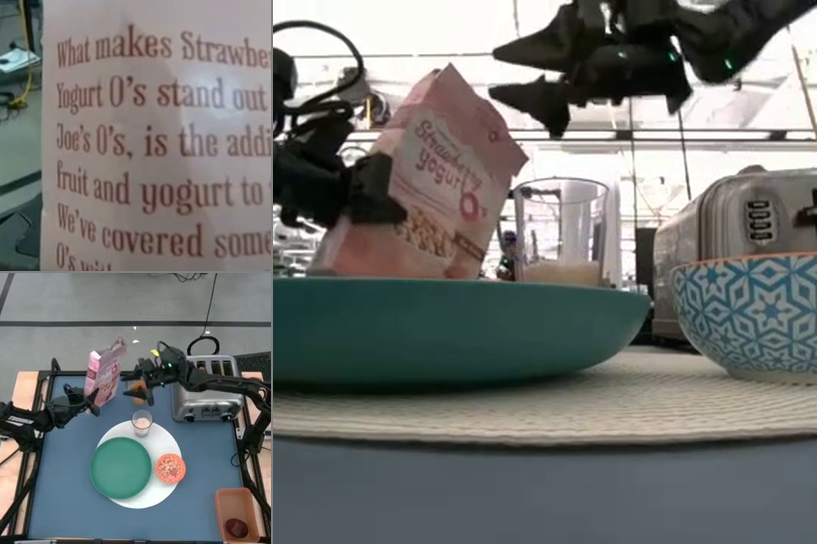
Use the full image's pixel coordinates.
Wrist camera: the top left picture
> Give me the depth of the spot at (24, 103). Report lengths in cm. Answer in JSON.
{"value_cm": 249.1}
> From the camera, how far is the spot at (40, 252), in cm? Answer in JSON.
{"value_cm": 6.0}
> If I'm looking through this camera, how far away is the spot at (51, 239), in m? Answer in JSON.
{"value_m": 0.052}
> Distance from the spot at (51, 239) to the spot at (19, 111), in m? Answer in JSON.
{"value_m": 2.451}
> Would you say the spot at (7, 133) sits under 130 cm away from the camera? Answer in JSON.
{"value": false}
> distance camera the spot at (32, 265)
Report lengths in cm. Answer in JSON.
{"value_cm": 5.6}
